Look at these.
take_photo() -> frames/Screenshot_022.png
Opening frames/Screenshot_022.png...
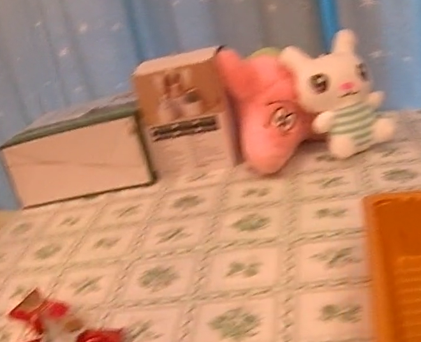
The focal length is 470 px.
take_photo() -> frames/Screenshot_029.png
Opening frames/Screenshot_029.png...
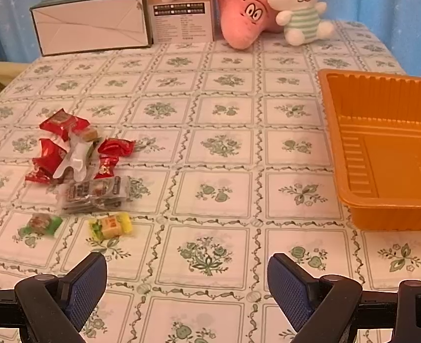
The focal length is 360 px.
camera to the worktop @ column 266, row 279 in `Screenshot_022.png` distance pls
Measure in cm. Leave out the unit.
48
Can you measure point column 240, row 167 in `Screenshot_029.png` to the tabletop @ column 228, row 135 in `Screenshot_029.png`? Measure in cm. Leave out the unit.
7
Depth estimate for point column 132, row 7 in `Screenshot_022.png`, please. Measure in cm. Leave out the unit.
107
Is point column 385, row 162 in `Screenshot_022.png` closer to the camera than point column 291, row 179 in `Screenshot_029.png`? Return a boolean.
false
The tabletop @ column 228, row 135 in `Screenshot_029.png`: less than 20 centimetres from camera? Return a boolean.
false
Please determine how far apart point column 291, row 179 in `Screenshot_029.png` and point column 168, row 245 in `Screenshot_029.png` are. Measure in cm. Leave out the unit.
16
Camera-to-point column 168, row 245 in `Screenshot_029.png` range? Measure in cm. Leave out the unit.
37
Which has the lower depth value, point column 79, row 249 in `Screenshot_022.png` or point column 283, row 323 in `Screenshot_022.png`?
point column 283, row 323 in `Screenshot_022.png`
